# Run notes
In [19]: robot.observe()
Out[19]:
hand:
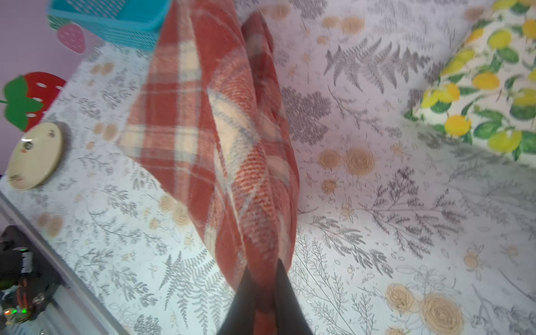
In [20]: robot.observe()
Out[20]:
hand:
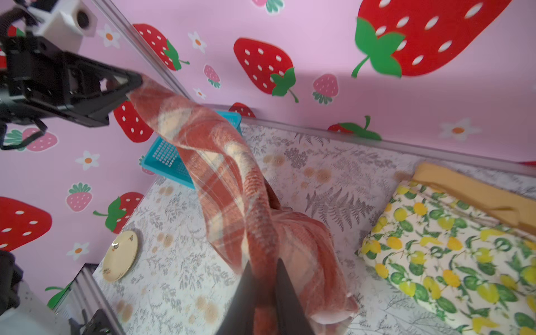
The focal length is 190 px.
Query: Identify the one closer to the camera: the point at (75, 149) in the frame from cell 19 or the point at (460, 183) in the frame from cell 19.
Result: The point at (460, 183) in the frame from cell 19
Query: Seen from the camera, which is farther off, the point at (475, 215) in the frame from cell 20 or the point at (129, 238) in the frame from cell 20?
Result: The point at (129, 238) in the frame from cell 20
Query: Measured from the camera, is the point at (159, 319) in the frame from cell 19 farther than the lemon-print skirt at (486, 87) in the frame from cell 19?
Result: Yep
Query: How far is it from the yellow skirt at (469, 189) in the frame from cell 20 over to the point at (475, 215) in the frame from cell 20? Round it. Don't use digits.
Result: Six centimetres
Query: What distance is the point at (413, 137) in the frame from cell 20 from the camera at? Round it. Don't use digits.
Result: Forty-six centimetres
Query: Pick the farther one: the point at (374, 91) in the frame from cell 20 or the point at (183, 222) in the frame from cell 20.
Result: The point at (183, 222) in the frame from cell 20
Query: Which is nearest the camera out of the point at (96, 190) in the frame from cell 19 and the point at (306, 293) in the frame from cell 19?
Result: The point at (306, 293) in the frame from cell 19
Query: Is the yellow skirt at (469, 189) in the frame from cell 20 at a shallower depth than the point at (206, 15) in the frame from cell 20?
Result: Yep
